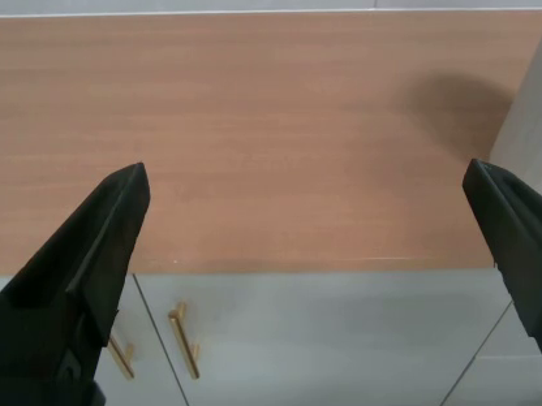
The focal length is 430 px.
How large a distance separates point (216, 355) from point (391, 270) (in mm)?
287

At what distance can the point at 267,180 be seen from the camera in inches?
19.03

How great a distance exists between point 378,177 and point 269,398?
443 millimetres

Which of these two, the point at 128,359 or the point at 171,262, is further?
the point at 128,359

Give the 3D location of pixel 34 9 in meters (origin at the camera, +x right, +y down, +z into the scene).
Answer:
(-0.461, -0.377, 0.820)

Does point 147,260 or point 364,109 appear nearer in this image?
point 147,260

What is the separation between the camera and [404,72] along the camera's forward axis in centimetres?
67.3

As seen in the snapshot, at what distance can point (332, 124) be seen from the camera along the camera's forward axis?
56.5 centimetres

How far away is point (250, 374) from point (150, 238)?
12.08 inches

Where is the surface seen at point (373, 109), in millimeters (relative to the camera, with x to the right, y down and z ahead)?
(142, -130, 589)

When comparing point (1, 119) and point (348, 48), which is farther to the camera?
point (348, 48)

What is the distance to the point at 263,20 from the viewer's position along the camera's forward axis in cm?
81.8

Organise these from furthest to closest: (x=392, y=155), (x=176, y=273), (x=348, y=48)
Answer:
(x=348, y=48)
(x=392, y=155)
(x=176, y=273)

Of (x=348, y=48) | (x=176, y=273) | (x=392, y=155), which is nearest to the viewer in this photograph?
(x=176, y=273)

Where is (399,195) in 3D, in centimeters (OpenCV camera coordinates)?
(14.1, -0.8, 46.6)

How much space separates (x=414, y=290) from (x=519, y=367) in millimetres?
344

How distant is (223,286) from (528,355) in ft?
1.578

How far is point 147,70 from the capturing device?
0.669m

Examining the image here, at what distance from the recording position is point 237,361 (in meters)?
0.582

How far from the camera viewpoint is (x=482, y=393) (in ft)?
2.389

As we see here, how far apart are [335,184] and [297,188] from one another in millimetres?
44

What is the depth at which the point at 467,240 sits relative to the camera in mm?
420

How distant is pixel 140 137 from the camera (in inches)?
21.36
